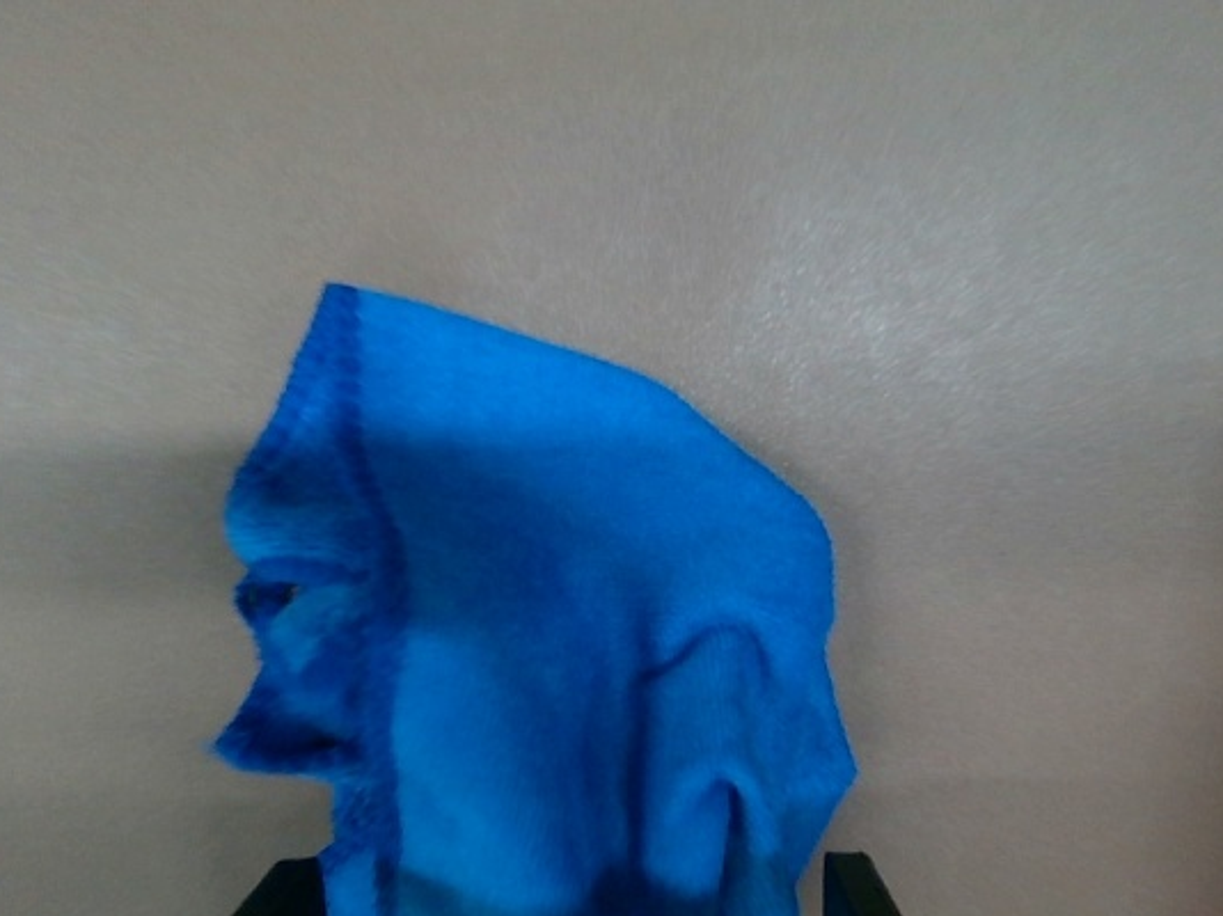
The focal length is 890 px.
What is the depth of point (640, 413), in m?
0.16
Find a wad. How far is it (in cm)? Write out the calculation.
Pixel: (559, 665)
Opposite edges: (253, 685), (839, 714)
Apparent size = sqrt((839 - 253)**2 + (714 - 685)**2) = 587 px
Real size ~ 10.8 cm
Depth = focal length * real size / apparent size = 890 * 10.8 / 587 = 16.4 cm
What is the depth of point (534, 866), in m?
0.15
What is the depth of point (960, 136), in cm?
16.4
